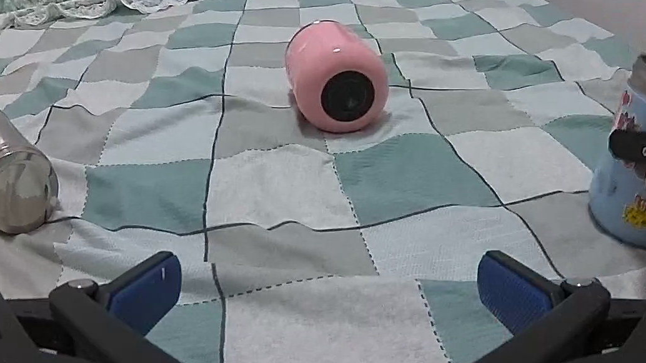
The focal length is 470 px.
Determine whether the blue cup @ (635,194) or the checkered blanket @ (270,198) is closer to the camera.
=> the blue cup
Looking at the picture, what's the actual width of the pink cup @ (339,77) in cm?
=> 8 cm
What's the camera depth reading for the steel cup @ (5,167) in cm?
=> 26 cm
